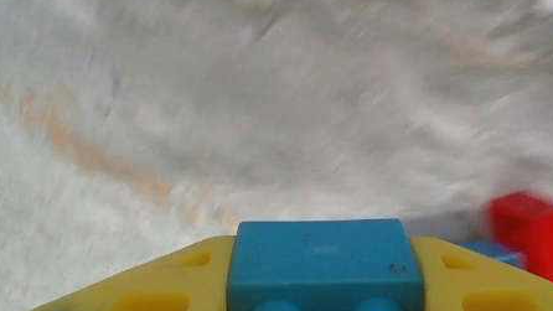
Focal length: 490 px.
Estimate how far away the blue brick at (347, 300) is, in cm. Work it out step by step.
Real span: about 2.8 cm
Opposite edges: (227, 300), (423, 300)
Span in pixels = 423 - 227 = 196 px
Depth = focal length * real span / span in pixels = 490 * 2.8 / 196 = 7.0 cm
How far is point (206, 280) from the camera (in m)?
0.071
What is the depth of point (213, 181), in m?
0.187
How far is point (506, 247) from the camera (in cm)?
19.1
